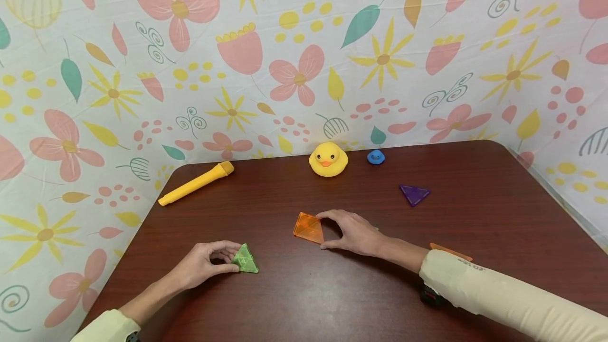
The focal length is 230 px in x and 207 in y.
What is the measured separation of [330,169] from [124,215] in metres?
0.546

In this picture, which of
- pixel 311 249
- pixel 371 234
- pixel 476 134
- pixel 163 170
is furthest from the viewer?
pixel 163 170

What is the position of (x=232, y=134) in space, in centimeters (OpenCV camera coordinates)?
(-17.8, -11.7, 64.1)

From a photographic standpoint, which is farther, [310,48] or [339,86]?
[339,86]

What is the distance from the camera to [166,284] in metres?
0.411

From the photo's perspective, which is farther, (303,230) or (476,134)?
(476,134)

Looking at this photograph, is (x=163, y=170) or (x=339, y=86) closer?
(x=339, y=86)

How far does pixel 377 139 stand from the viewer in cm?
64.6

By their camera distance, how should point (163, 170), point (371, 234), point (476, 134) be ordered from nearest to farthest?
1. point (371, 234)
2. point (476, 134)
3. point (163, 170)

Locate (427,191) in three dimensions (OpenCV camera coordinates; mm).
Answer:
(315, 55, 540)

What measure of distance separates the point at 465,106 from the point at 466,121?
5.9 cm

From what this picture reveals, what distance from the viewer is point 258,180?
68.3 centimetres

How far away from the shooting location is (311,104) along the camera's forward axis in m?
0.557

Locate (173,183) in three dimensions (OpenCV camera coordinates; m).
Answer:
(-0.410, 0.044, 0.756)

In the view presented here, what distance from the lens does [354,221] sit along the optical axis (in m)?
0.444

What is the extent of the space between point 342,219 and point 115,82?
629 mm

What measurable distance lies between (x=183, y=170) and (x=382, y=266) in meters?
0.702

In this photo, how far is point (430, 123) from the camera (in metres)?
0.589

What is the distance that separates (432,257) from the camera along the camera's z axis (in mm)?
342

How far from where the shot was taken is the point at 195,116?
23.52 inches

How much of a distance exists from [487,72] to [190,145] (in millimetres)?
776

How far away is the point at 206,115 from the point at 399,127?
51.1 cm

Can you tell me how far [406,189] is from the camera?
551mm
